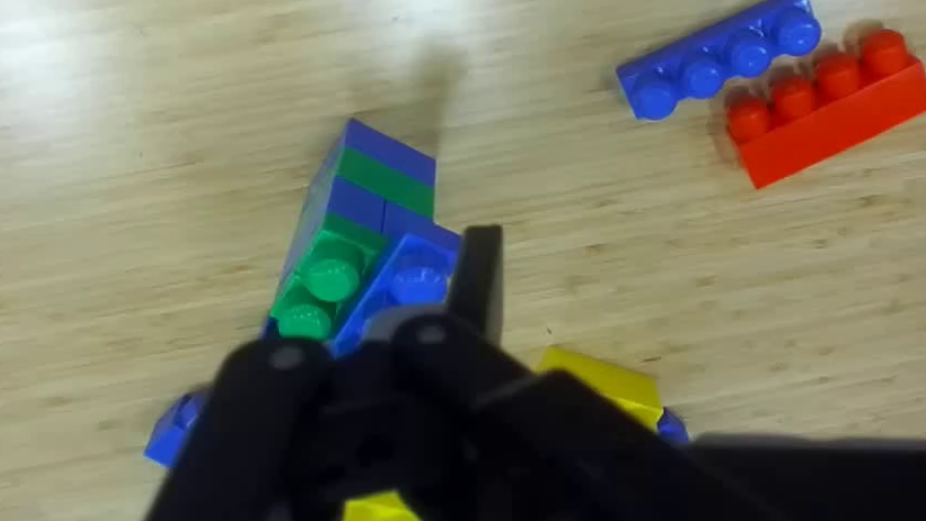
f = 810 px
In this photo, the way the tower must go, left or right, to reach the blue brick at <721, 56> is right.
The red brick at <832, 121> lies, in relation to the tower, on the right side of it in the image.
the on-screen vertical direction for getting the blue brick at <721, 56> to the tower is down
